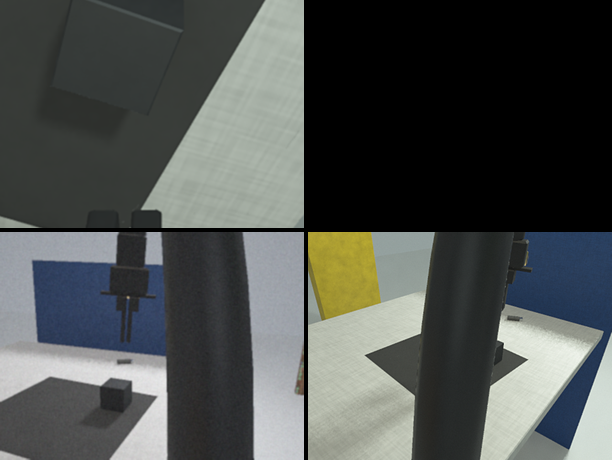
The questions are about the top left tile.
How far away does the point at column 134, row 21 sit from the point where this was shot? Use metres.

Around 0.183 m.

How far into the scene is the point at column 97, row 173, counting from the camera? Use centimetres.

I'd estimate 31.4 cm.

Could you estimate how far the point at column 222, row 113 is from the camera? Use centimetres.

Roughly 27.5 cm from the viewpoint.

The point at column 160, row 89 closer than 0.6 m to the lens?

yep

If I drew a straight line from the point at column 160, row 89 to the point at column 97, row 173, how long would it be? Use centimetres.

The distance is about 9.1 cm.

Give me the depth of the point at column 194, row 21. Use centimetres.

Somewhere near 23.7 cm.

